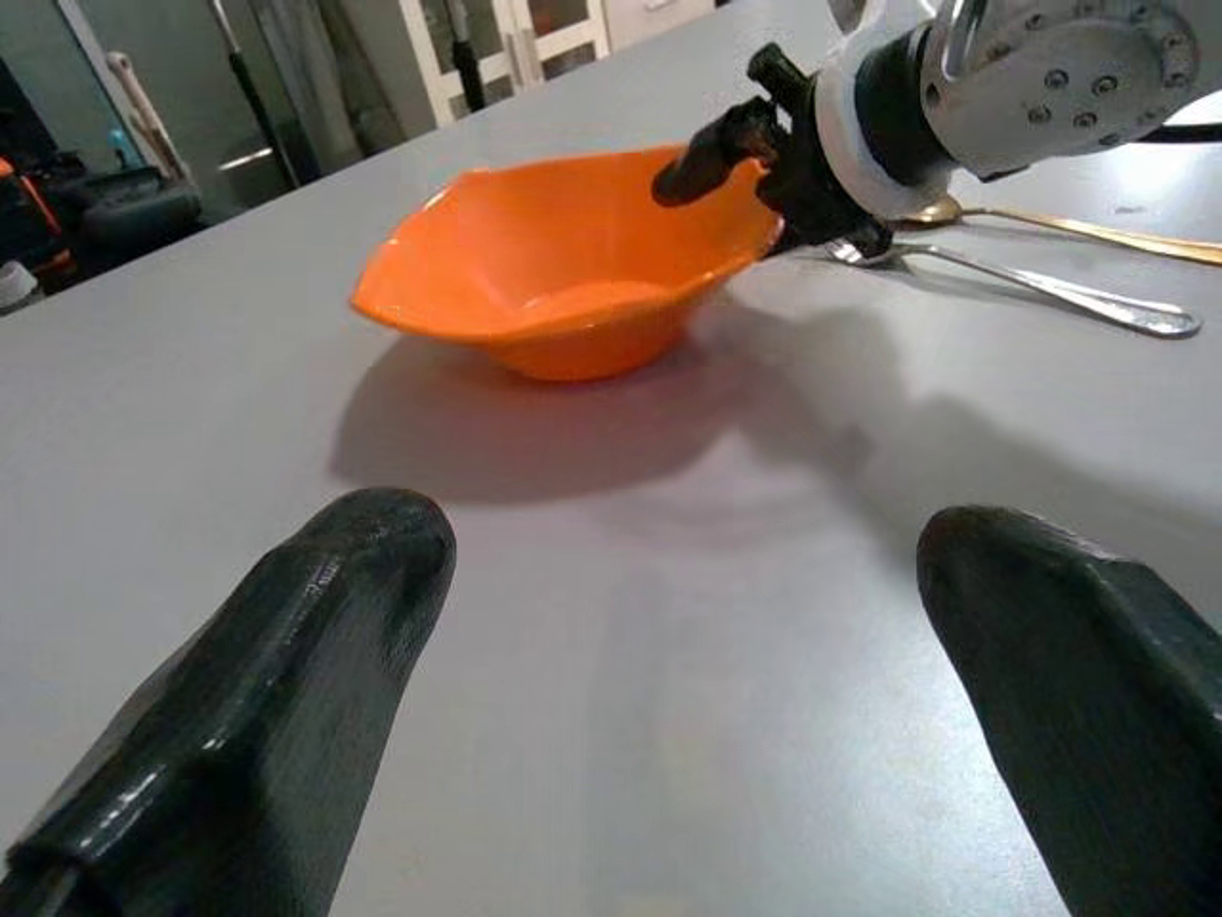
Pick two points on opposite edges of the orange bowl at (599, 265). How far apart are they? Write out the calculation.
Real size ≈ 17.1 cm
Opposite edges: (353, 296), (770, 245)
Apparent size = √((770 − 353)² + (296 − 245)²) = 420 px
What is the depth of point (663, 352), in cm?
33.0
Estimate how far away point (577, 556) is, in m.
0.24
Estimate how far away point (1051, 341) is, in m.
0.29
